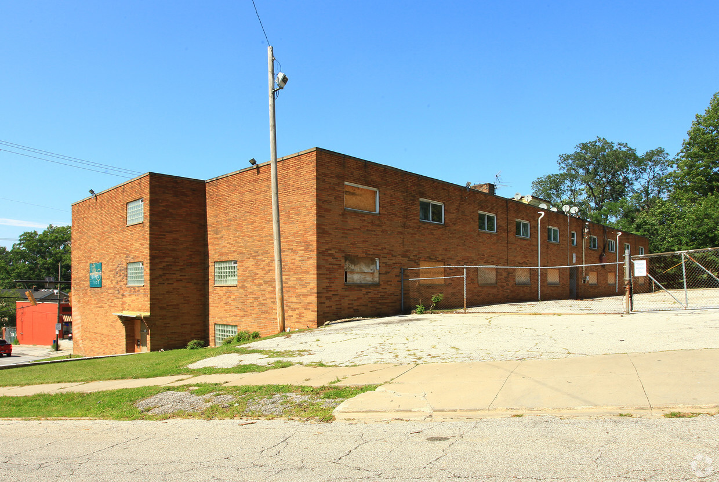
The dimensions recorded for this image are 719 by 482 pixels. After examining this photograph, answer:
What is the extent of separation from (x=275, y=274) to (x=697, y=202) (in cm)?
4562

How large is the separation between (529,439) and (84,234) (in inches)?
1044

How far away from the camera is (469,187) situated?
2225 cm

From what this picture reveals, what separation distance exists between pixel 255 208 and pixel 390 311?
666 cm

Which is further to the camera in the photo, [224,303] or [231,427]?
[224,303]

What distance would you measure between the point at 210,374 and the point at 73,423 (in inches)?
115

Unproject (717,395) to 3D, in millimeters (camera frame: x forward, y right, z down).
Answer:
(5770, 4478, 1929)

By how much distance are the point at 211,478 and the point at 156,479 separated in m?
0.56

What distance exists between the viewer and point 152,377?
10508 mm

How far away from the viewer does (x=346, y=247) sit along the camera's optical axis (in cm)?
1647

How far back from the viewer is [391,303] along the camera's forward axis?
703 inches

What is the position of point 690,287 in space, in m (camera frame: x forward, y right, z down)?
(38.38, 27.57, 3.86)

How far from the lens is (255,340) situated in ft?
48.3

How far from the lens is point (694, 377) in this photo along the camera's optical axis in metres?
6.60

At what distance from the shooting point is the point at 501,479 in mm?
3906

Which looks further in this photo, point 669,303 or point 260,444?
point 669,303

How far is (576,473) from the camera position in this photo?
3.96 metres

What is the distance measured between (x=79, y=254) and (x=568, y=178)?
61.8 meters

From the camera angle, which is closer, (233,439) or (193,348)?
(233,439)

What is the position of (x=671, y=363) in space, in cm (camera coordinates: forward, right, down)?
(742, 501, 198)

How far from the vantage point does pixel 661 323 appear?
11.9 metres

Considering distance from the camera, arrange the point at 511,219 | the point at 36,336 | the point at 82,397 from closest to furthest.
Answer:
1. the point at 82,397
2. the point at 511,219
3. the point at 36,336

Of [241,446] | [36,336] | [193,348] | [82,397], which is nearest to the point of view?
[241,446]
